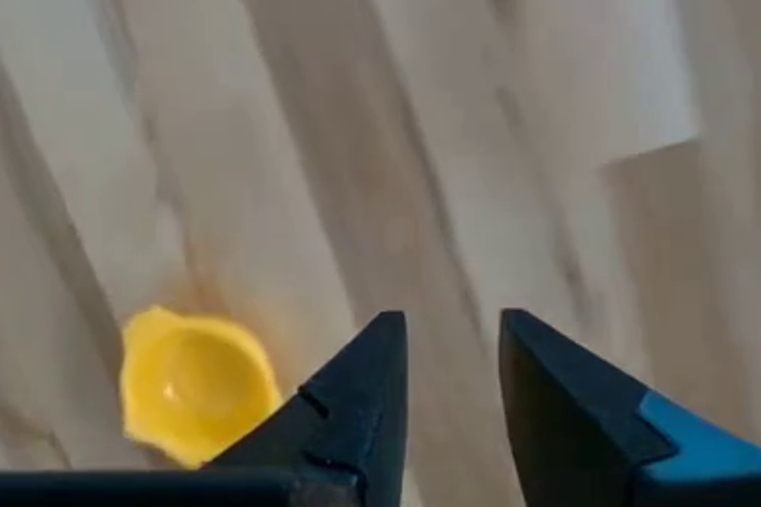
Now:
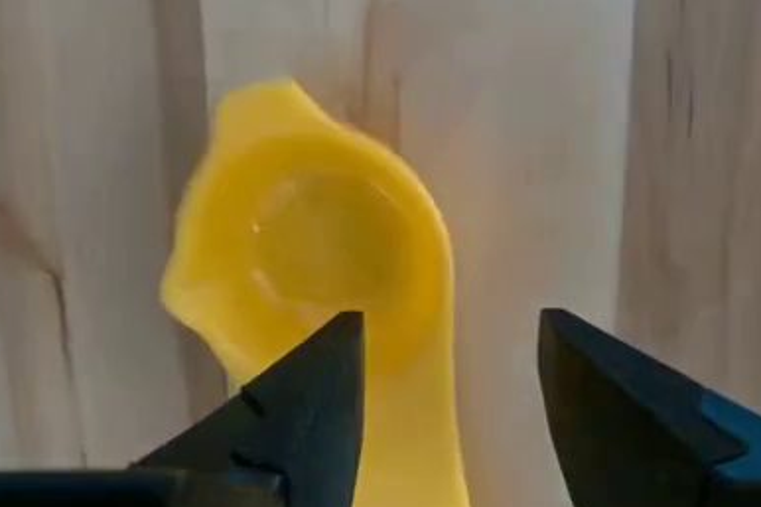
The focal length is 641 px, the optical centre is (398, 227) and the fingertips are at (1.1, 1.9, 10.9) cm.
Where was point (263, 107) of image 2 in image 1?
[150, 326]
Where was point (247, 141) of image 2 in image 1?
[147, 345]
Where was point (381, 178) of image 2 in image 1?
[227, 339]
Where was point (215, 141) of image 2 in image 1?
[129, 349]
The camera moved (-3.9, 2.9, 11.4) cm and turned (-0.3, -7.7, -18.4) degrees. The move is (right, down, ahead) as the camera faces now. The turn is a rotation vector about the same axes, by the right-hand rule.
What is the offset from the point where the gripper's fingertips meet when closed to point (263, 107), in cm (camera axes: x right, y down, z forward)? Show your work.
Same point in image 1: (150, 326)
Lens distortion: small
With the camera's turn undone = (150, 326) rotated by (0.3, 7.7, 18.4) degrees = (227, 252)
Parallax in y = 252 - 107 = 145 px
Pixels from centre = 252 - 227 = 25 px
Depth = (focal length * move down - pixels from centre * move ahead) / parallax = (641 * 2.9 - 25 * 11.4) / 145 = (1858.9 - 285) / 145 = 1573.9 / 145 = 10.9 cm
Right of the camera = (x - centre x) * depth / focal length = (263 - 398) * 10.9 / 641 = -2.3 cm
Down from the camera = (y - centre y) * depth / focal length = (107 - 227) * 10.9 / 641 = -2.0 cm
Offset = (right, down, depth) - fingertips = (-2.3, -2.0, 10.9) - (1.1, 1.9, 10.9) = (-3.4, -3.9, 0.0) cm
Between the fingers? no
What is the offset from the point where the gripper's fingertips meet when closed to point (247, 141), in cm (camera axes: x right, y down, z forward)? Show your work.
Same point in image 1: (147, 345)
Lens distortion: small
With the camera's turn undone = (147, 345) rotated by (0.3, 7.7, 18.4) degrees = (218, 268)
Parallax in y = 268 - 141 = 127 px
Pixels from centre = 268 - 227 = 41 px
Depth = (focal length * move down - pixels from centre * move ahead) / parallax = (641 * 2.9 - 41 * 11.4) / 127 = (1858.9 - 467.4) / 127 = 1391.5 / 127 = 11.0 cm
Right of the camera = (x - centre x) * depth / focal length = (247 - 398) * 11.0 / 641 = -2.6 cm
Down from the camera = (y - centre y) * depth / focal length = (141 - 227) * 11.0 / 641 = -1.5 cm
Offset = (right, down, depth) - fingertips = (-2.6, -1.5, 11.0) - (1.1, 1.9, 10.9) = (-3.7, -3.4, 0.1) cm
Between the fingers? no
